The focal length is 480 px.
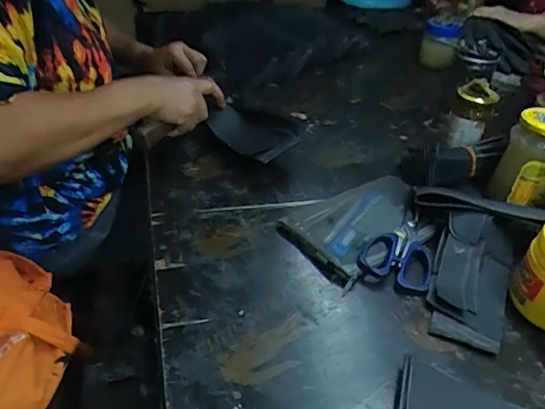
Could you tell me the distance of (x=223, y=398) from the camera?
0.422 meters

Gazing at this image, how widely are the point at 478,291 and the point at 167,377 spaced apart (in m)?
0.337

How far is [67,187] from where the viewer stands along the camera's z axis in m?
0.744

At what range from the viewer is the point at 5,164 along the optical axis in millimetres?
529

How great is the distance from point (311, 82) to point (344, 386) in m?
0.652

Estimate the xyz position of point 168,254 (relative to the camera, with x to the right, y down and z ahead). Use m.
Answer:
(-0.122, 0.059, 0.562)

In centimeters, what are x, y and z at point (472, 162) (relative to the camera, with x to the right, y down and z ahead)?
(27.1, -5.7, 66.1)

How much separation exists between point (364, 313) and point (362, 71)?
2.050ft

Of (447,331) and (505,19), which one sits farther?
(505,19)

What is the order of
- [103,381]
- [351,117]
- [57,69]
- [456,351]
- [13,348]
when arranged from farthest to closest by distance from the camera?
[103,381] → [351,117] → [57,69] → [13,348] → [456,351]

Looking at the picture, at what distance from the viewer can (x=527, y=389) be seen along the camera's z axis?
0.454 m

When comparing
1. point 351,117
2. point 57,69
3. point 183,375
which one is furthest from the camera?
point 351,117

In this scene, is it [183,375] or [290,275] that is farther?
[290,275]

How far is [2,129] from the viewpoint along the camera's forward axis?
505 millimetres

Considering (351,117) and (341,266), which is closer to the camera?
(341,266)

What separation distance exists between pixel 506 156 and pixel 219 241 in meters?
0.383

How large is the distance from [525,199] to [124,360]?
1.042m

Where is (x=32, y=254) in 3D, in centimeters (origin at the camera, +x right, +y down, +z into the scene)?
(-38.1, 7.9, 75.3)

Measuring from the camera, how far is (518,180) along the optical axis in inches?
24.20

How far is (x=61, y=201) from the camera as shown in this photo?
740 millimetres

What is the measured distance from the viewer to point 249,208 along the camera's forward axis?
0.625m

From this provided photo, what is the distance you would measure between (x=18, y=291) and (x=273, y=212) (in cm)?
38.3

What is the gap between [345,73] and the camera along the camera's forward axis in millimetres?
981
